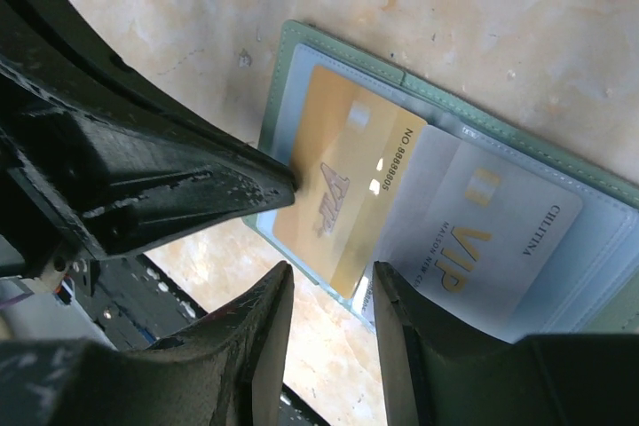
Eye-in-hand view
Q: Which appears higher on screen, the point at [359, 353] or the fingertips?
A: The fingertips.
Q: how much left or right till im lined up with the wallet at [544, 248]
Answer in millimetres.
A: 66 mm right.
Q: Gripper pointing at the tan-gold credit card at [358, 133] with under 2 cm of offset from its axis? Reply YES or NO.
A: NO.
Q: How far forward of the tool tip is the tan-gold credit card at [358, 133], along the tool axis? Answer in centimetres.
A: 3.7 cm.
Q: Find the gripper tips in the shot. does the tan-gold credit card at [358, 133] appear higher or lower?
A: Higher.
